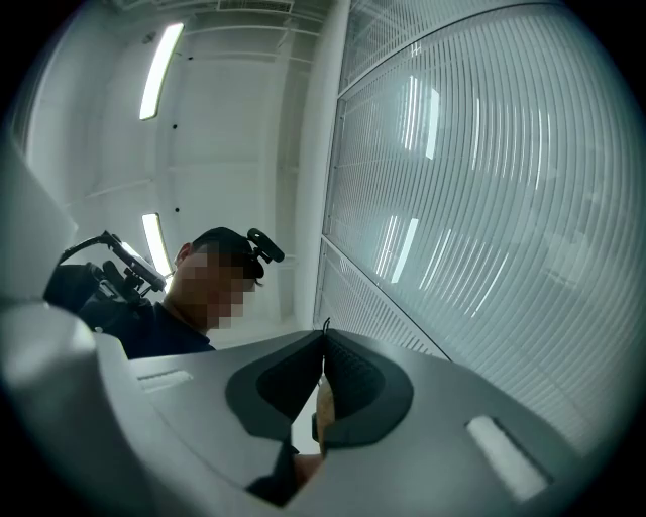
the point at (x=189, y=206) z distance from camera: 165.6 centimeters
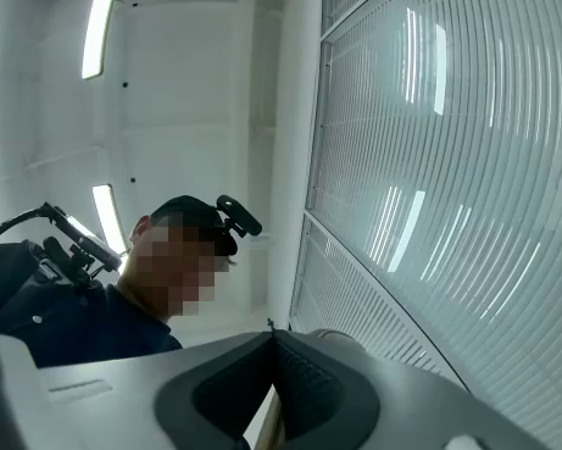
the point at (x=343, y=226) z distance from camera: 87.8 centimeters
